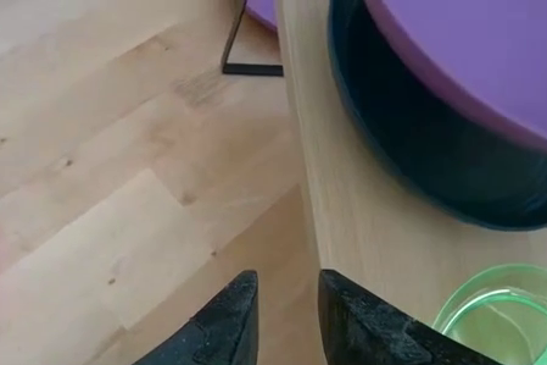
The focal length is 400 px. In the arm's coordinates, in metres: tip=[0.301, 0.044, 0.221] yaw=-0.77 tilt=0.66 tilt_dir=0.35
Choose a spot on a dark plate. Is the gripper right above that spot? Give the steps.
Dark plate: pixel (509, 188)
Spot straight below the gripper: (181, 309)
Error right in the picture ≈ 0.164 m
Error up in the picture ≈ 0.064 m
Picture right, in the arm's axes = (cos(yaw), sin(yaw)) = (cos(-0.77), sin(-0.77)) = (0.718, -0.696)
Picture up, in the arm's axes = (-sin(yaw), cos(yaw)) = (0.696, 0.718)
Move = error right × picture right + error up × picture up = 0.164 × (0.718, -0.696) + 0.064 × (0.696, 0.718) = (0.162, -0.068) m
Target = tip + move = (0.301, 0.044) + (0.162, -0.068) = (0.463, -0.024) m
Length of the move = √(0.162² + (-0.068)²) = 0.176 m
Lined up (within 0.02 m)? 0.176 ≥ 0.02, so no
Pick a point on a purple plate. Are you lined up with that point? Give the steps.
Purple plate: pixel (530, 62)
Spot straight below the gripper: (181, 309)
Error right in the picture ≈ 0.145 m
Error up in the picture ≈ 0.118 m
Picture right, in the arm's axes = (cos(yaw), sin(yaw)) = (cos(-0.77), sin(-0.77)) = (0.718, -0.696)
Picture up, in the arm's axes = (-sin(yaw), cos(yaw)) = (0.696, 0.718)
Move = error right × picture right + error up × picture up = 0.145 × (0.718, -0.696) + 0.118 × (0.696, 0.718) = (0.186, -0.016) m
Target = tip + move = (0.301, 0.044) + (0.186, -0.016) = (0.487, 0.028) m
Length of the move = √(0.186² + (-0.016)²) = 0.187 m
Lined up (within 0.02 m)? 0.187 ≥ 0.02, so no
